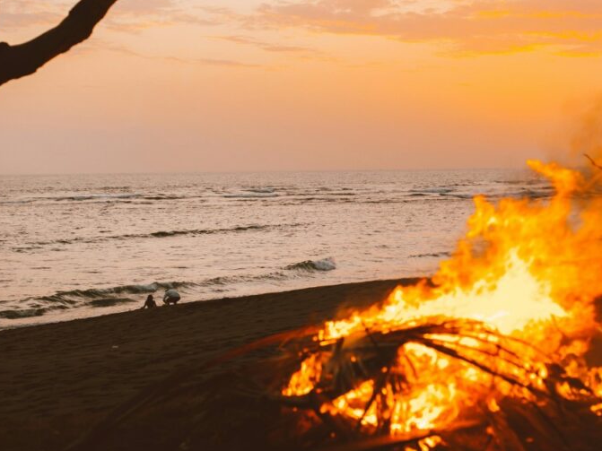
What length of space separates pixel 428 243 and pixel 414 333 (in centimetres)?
2839

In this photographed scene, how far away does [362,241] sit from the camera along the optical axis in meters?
35.2

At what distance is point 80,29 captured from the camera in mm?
4994

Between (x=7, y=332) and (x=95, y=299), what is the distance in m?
5.76

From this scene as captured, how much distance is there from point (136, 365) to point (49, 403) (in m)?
1.88

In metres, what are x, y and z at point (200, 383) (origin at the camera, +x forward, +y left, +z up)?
(5.80, 0.67, -1.05)

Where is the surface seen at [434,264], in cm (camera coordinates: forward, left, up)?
(2641, -404, -119)

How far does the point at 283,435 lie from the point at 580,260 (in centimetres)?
516

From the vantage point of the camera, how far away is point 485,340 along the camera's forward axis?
5581 mm

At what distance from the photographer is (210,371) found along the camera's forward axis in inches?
371

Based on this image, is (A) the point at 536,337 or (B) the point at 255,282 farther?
(B) the point at 255,282

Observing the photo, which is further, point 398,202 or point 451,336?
point 398,202

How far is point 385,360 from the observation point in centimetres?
533

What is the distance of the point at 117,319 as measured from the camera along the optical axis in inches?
612

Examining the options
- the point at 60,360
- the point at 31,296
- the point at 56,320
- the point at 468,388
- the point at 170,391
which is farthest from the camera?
the point at 31,296

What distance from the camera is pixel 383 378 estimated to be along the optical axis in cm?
527

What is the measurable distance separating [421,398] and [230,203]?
212ft

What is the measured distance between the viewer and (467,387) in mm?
5577

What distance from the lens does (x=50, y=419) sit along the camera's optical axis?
7013mm

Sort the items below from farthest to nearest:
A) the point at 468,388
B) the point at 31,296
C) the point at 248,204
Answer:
1. the point at 248,204
2. the point at 31,296
3. the point at 468,388

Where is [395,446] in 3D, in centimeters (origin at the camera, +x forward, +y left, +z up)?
(505, -54, -128)

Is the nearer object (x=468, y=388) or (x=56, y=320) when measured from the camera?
(x=468, y=388)

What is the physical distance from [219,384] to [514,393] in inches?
75.0
